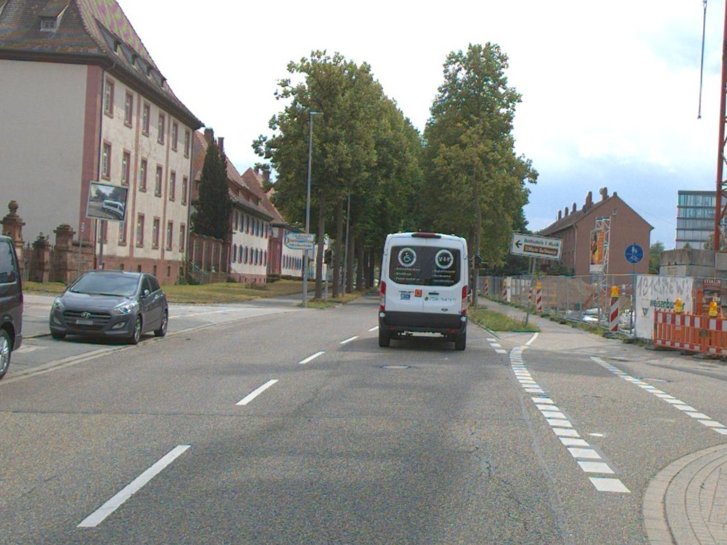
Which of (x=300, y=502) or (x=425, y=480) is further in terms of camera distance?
(x=425, y=480)

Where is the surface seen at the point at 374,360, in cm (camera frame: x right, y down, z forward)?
(20, 156, 1864)

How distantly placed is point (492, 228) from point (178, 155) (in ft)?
75.1

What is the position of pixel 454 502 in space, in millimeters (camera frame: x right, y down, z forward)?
(620, 1489, 6825)

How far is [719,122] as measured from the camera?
112 feet

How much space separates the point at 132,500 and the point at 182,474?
37.3 inches

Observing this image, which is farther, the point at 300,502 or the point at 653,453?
the point at 653,453

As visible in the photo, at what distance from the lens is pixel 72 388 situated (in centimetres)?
1362

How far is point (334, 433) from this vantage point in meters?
10.00

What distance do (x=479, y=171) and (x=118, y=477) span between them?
54.1 meters

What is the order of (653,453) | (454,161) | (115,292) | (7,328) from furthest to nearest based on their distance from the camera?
1. (454,161)
2. (115,292)
3. (7,328)
4. (653,453)

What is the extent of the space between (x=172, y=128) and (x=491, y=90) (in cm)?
2200

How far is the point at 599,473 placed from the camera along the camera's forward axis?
811cm

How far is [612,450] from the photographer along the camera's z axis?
9.28 meters

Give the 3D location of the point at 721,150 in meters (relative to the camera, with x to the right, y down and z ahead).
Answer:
(12.28, -3.99, 34.04)

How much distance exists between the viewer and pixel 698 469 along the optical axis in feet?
28.1

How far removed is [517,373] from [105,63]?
4241cm

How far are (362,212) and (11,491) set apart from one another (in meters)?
69.3

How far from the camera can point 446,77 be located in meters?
69.2

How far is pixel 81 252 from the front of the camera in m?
45.2

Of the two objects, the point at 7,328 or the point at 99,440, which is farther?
the point at 7,328

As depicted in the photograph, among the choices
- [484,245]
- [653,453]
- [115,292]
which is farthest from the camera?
[484,245]

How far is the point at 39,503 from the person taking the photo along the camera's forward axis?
6824 mm
